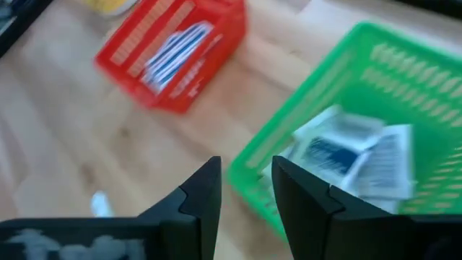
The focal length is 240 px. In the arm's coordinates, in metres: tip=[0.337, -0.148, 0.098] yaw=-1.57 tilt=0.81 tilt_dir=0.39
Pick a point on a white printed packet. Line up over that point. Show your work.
White printed packet: at (385, 183)
Spot straight below the gripper: (288, 193)
Gap right in the image ≈ 0.067 m
Gap up in the image ≈ 0.000 m
Image right, in the arm's axes = (cos(yaw), sin(yaw)) = (cos(-1.57), sin(-1.57)) = (0.001, -1.000)
Image up, in the arm's axes = (-sin(yaw), cos(yaw)) = (1.000, 0.001)
Move = gap right × image right + gap up × image up = 0.067 × (0.001, -1.000) + 0.000 × (1.000, 0.001) = (0.000, -0.067) m
New position = tip + move = (0.337, -0.148) + (0.000, -0.067) = (0.337, -0.215) m
Distance to move = √(0.000² + (-0.067)²) = 0.067 m
Lined up already (within 0.02 m)? 0.067 ≥ 0.02, so no
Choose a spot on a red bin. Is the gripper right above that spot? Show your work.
Red bin: at (161, 17)
Spot straight below the gripper: (288, 193)
Gap right in the image ≈ -0.127 m
Gap up in the image ≈ 0.204 m
Image right, in the arm's axes = (cos(yaw), sin(yaw)) = (cos(-1.57), sin(-1.57)) = (0.001, -1.000)
Image up, in the arm's axes = (-sin(yaw), cos(yaw)) = (1.000, 0.001)
Move = gap right × image right + gap up × image up = -0.127 × (0.001, -1.000) + 0.204 × (1.000, 0.001) = (0.204, 0.127) m
New position = tip + move = (0.337, -0.148) + (0.204, 0.127) = (0.541, -0.021) m
Distance to move = √(0.204² + 0.127²) = 0.240 m
Lined up (within 0.02 m)? 0.240 ≥ 0.02, so no
